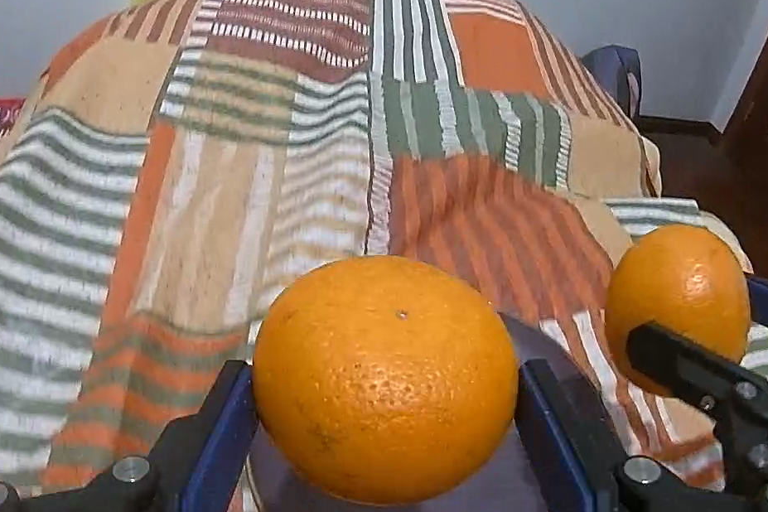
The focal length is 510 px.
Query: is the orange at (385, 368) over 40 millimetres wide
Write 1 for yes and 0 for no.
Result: 1
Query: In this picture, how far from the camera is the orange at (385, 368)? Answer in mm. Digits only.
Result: 97
